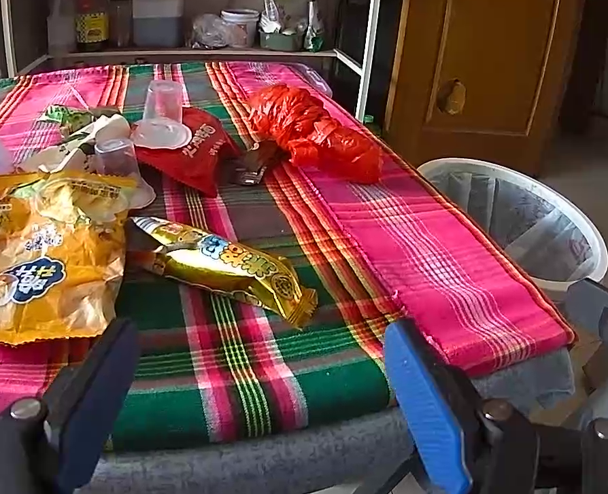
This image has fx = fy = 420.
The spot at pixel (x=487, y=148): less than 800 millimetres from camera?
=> no
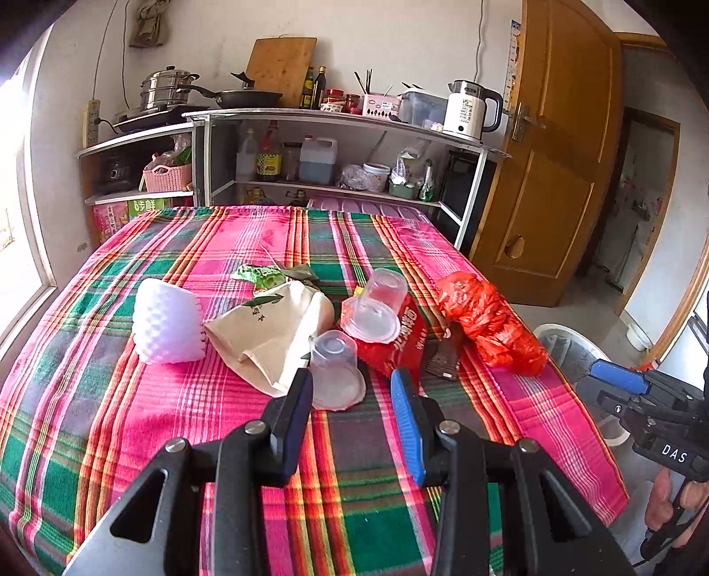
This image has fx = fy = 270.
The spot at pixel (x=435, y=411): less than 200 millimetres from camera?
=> yes
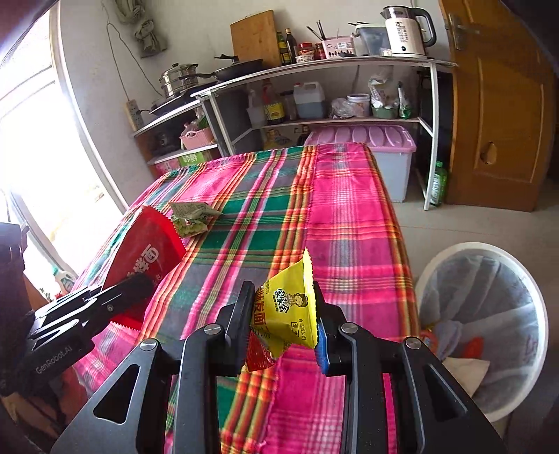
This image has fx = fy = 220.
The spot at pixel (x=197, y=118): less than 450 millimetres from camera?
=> no
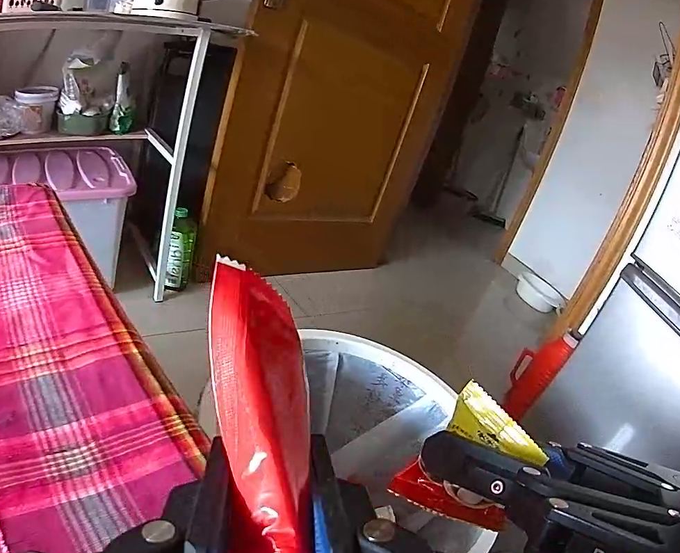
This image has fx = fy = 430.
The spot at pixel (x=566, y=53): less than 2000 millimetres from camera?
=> no
